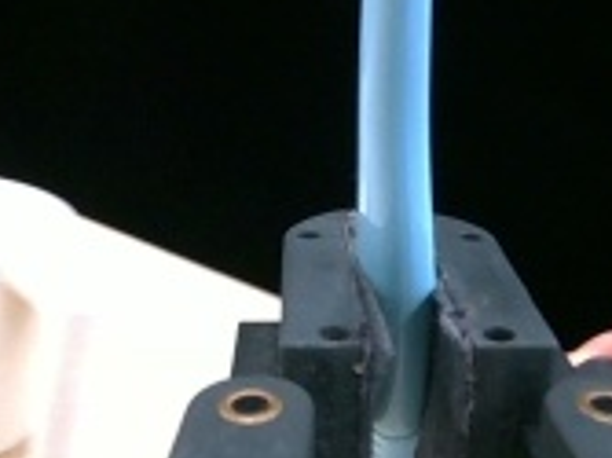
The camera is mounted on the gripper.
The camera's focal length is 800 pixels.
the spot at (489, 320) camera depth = 81 mm
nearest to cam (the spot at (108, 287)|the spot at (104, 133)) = The spot at (108, 287)
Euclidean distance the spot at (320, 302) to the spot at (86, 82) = 944 mm
